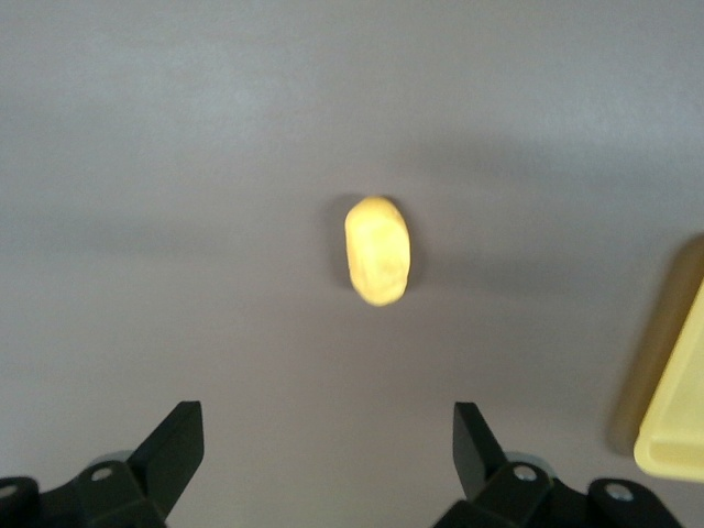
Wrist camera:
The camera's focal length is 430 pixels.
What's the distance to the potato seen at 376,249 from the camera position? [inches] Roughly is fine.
Around 13 inches.
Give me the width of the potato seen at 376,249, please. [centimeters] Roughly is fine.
Approximately 5 centimeters.
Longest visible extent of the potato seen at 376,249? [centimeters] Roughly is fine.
Around 9 centimeters, longest side.
